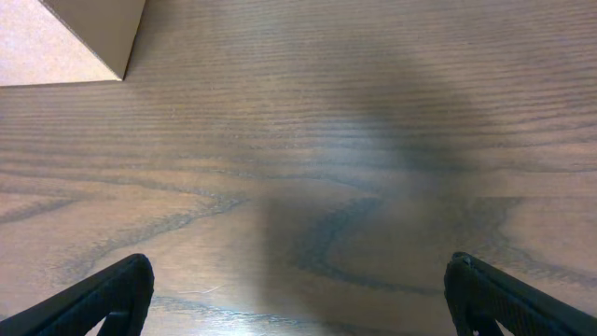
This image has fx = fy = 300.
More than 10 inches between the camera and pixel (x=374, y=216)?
No
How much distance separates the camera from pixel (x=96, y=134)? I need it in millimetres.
215 millimetres
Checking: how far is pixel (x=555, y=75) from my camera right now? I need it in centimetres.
20 centimetres
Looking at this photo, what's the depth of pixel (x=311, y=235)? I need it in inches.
7 inches
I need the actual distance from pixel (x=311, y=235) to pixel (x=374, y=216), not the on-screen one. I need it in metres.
0.04 metres
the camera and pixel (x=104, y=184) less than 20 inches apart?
Yes
